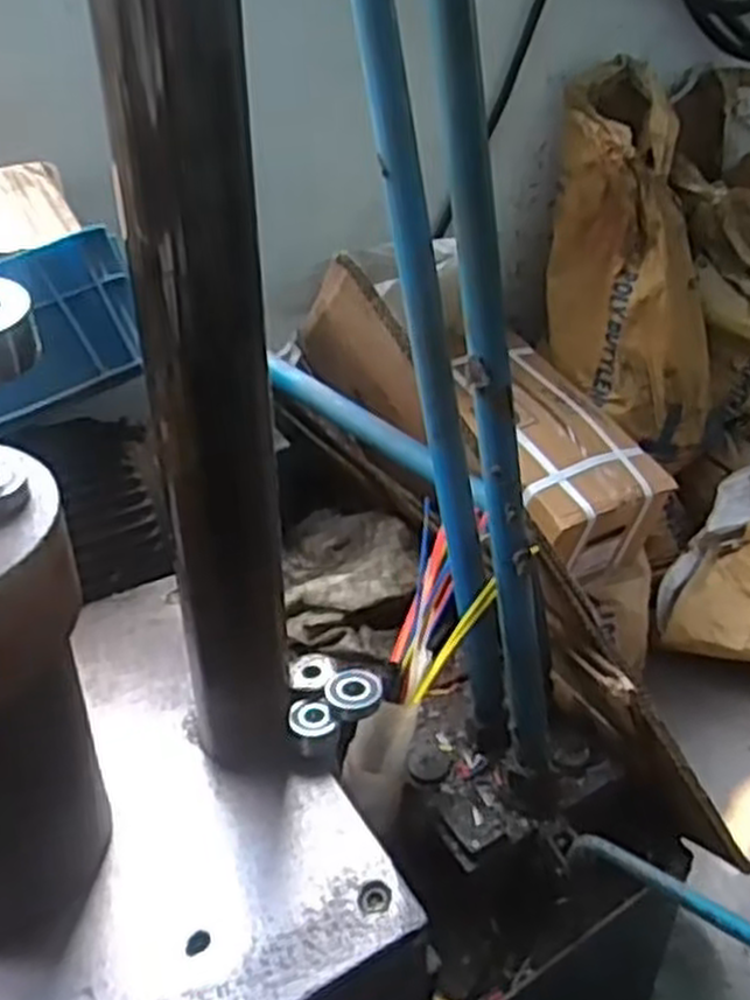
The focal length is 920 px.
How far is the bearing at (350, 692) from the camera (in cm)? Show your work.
Endpoints: (323, 692), (384, 692)
Real size ≈ 4.3 cm
Size in the image = 384 - 323 = 61 px
Depth = focal length × real size / size in the image = 920 × 4.3 / 61 = 64.9 cm
